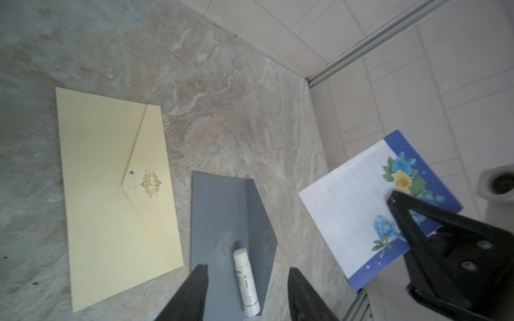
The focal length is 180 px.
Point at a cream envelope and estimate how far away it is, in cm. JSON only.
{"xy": [106, 194], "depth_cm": 20.8}
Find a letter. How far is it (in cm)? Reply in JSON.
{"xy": [353, 211], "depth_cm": 16.3}
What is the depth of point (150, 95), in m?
0.270
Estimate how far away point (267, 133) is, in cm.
43.8
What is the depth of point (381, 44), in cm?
56.0
